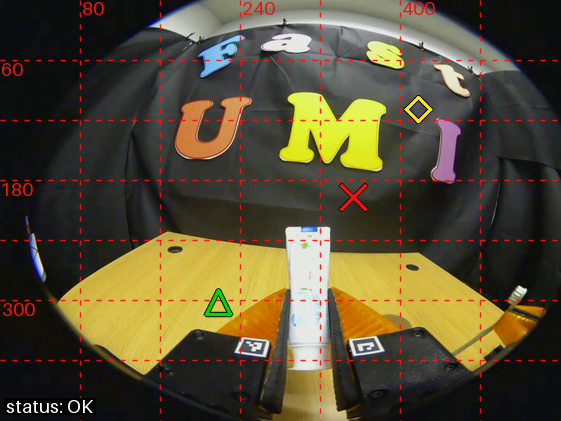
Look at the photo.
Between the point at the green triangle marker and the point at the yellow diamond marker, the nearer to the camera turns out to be the point at the green triangle marker.
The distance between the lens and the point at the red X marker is 590mm.
